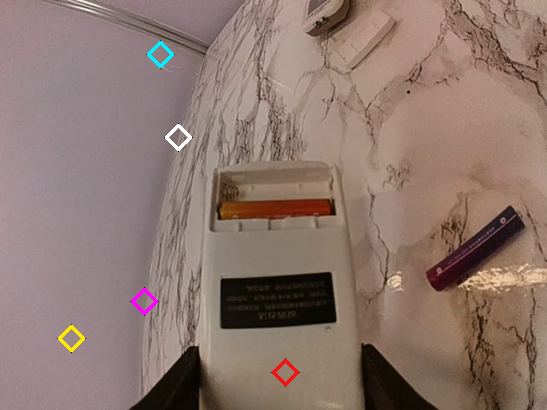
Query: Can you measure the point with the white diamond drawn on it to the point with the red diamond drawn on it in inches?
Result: Approx. 25.6 in
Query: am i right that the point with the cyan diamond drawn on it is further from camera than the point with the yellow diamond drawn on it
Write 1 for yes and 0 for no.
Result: 1
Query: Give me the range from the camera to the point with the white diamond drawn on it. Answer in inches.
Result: Approx. 25.2 in
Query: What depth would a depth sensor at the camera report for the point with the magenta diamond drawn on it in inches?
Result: Approx. 22.2 in
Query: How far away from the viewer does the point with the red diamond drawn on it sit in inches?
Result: Approx. 3.1 in
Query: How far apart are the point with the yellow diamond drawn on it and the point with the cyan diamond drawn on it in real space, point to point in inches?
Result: Approx. 29.5 in
